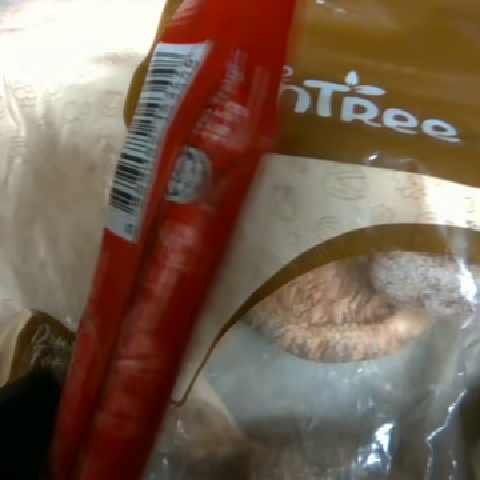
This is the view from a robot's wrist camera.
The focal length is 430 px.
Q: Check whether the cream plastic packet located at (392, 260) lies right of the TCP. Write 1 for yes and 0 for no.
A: 1
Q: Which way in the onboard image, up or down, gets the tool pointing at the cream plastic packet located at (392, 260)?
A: Go up.
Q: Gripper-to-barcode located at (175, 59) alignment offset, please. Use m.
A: Go 0.01 m to the left and 0.07 m up.
